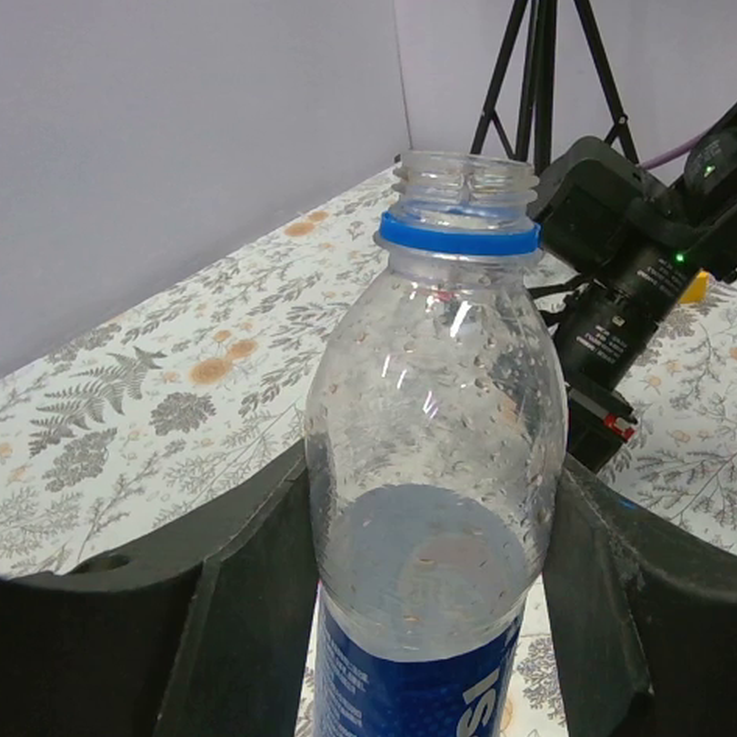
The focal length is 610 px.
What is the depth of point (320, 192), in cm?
89.5
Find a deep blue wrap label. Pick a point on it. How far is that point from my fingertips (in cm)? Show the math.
Where the fingertips would meet: at (432, 452), depth ≈ 14.9 cm
Deep blue wrap label: at (373, 700), depth ≈ 12.9 cm
Ahead = object depth - fingertip depth = 12.9 - 14.9 = -2.0 cm
Right of the fingertips ≈ -1.2 cm
Down from the fingertips ≈ 5.0 cm
Distance = √(ahead² + right² + down²) = √((-2.0)² + (-1.2)² + 5.0²) = 5.5 cm
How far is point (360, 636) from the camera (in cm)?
12.5
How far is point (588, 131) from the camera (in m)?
0.81
